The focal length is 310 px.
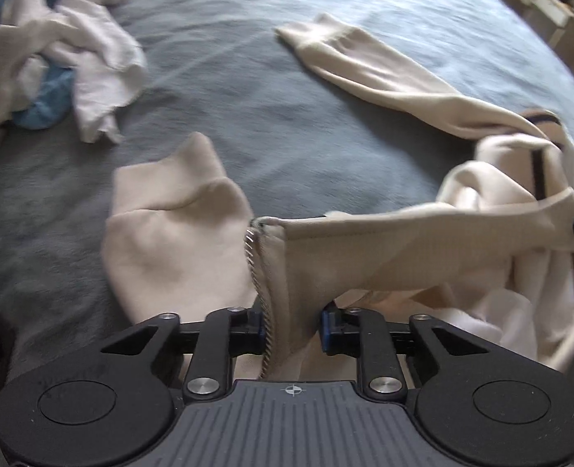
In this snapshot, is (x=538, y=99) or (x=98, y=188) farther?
(x=538, y=99)

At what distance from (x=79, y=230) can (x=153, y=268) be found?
101 millimetres

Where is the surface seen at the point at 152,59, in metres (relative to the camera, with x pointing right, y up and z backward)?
(-0.199, 0.254, -0.374)

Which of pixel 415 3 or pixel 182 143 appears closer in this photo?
pixel 182 143

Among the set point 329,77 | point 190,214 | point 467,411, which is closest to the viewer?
point 467,411

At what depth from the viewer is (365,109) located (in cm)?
35.3

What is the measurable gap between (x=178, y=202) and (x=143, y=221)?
0.123 feet

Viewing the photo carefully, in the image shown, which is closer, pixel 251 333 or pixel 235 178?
pixel 251 333

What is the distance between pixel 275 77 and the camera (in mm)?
365

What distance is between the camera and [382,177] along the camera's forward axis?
1.024 feet

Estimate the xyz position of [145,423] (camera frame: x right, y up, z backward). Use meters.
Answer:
(-0.030, -0.040, -0.051)

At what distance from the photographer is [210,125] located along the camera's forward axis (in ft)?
1.06

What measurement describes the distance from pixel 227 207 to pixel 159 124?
14.4cm

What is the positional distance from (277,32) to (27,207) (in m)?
0.42

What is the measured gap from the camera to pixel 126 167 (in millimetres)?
290

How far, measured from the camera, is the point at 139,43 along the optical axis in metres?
0.39

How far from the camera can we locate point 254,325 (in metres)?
0.11

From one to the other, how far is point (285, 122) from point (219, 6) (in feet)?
1.07

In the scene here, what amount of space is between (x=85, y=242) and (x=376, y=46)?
464 millimetres

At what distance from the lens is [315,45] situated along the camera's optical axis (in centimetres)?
37.2

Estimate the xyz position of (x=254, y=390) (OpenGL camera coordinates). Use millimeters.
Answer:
(-7, -35, -63)

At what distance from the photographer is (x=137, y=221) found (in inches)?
10.07

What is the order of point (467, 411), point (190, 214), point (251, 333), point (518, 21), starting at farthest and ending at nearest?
point (518, 21)
point (190, 214)
point (251, 333)
point (467, 411)
